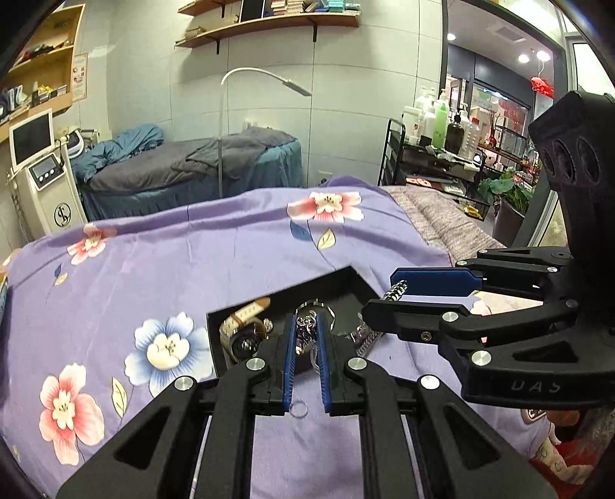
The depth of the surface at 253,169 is eighty-six centimetres.
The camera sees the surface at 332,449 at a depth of seventeen centimetres.
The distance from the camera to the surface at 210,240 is forty-three centimetres.
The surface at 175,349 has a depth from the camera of twenty-five centimetres.
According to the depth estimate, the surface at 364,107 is one hundred ten centimetres from the camera.
